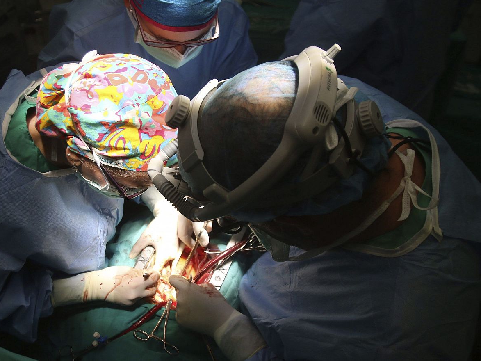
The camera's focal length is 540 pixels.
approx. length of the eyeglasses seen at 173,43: 0.155m
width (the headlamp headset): 0.183m
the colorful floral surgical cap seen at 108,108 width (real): 0.186m
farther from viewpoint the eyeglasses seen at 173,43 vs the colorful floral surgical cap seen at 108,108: the eyeglasses
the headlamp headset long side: 0.305m
